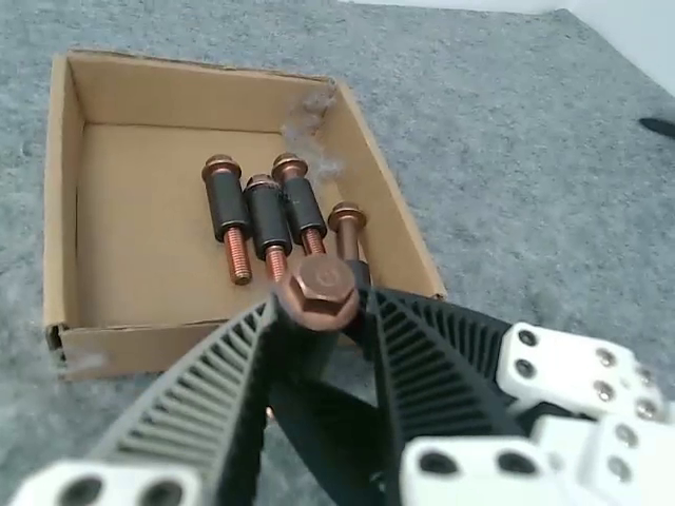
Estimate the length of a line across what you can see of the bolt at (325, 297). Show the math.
Real size ≈ 1.8 cm
Edges: (295, 267), (349, 321)
Size in the image = √((349 - 295)² + (321 - 267)²) = 76 px
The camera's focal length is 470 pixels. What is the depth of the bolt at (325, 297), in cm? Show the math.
Distance from the camera = focal length · real size / size in the image = 470 · 1.8 / 76 = 11.1 cm
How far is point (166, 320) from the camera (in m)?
0.200
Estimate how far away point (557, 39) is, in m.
0.624
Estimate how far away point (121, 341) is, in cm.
16.3
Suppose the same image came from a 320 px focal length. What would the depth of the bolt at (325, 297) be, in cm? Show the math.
Distance from the camera = focal length · real size / size in the image = 320 · 1.8 / 76 = 7.6 cm
